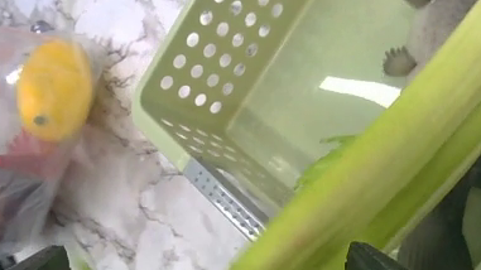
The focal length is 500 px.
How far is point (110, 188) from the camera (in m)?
0.42
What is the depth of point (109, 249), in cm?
40.8
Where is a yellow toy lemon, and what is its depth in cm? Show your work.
Pixel: (53, 86)
Endpoints: (17, 91), (92, 91)
Span in the image = 92 − 17 = 75 px
Real span ≈ 5.7 cm
Depth = focal length × real span ÷ span in the image = 500 × 5.7 ÷ 75 = 38.0 cm
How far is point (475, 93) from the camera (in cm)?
17.2
